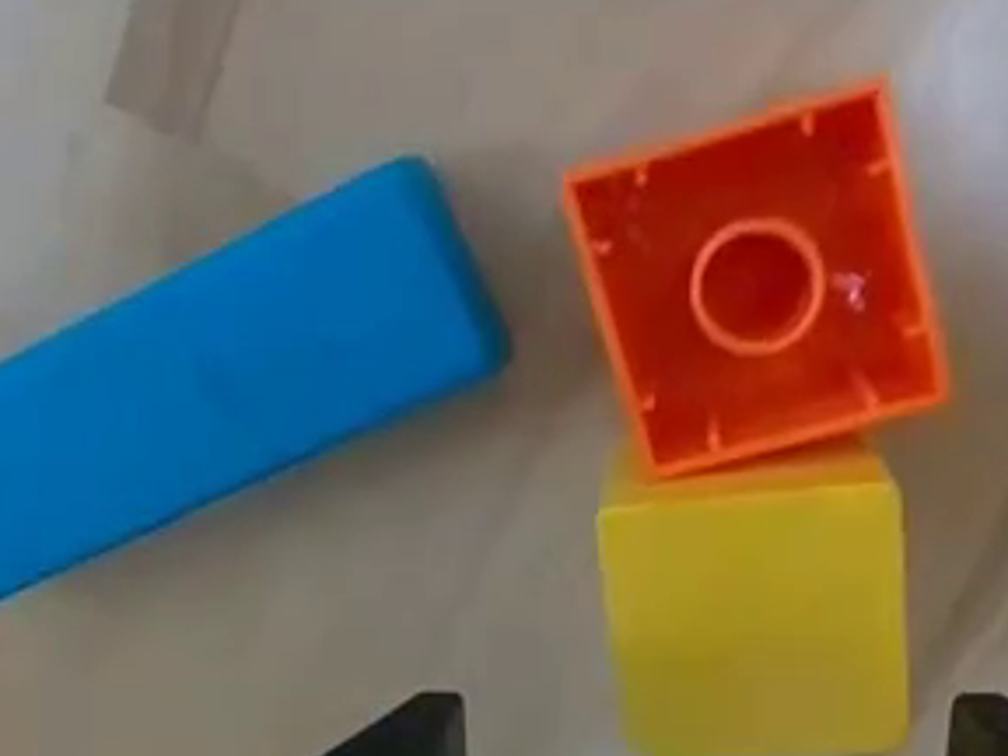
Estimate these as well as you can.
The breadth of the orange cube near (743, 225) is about 3.1 centimeters.
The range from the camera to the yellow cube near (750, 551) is 11.1 centimeters.
